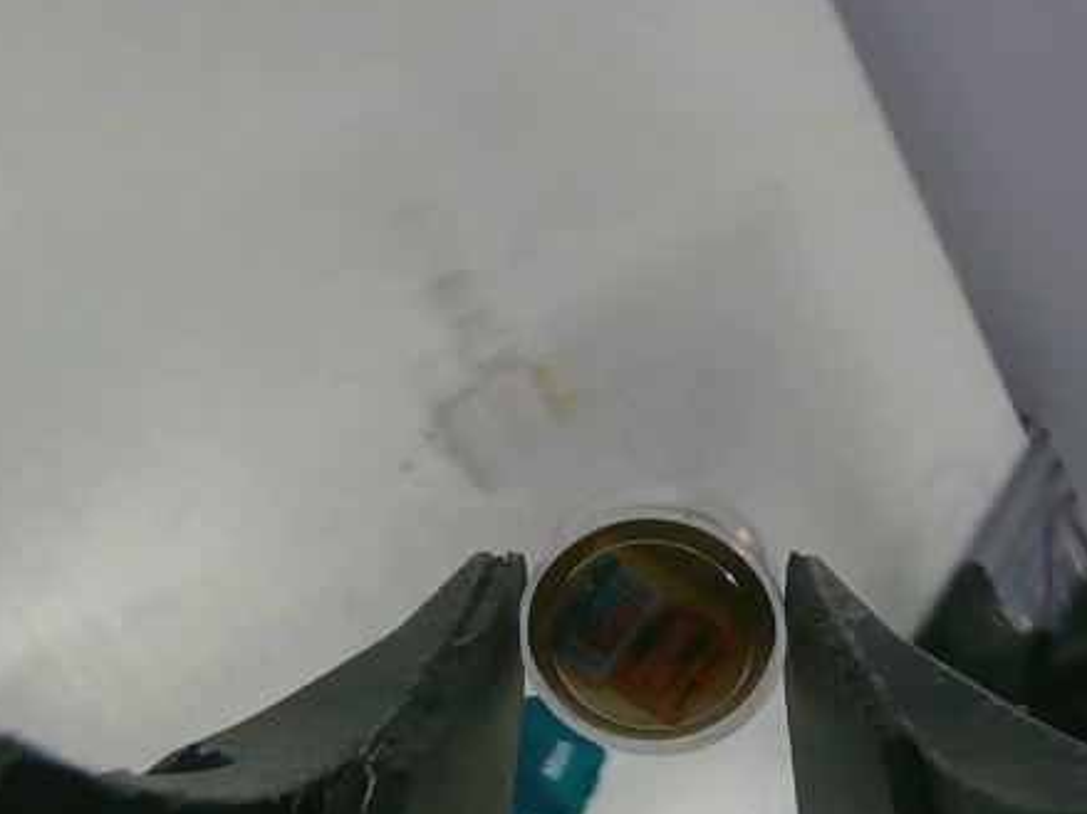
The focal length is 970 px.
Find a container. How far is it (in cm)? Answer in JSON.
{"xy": [652, 632], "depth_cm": 13.4}
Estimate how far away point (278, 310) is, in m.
0.316
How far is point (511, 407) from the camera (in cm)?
37.7
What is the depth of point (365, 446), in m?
0.327
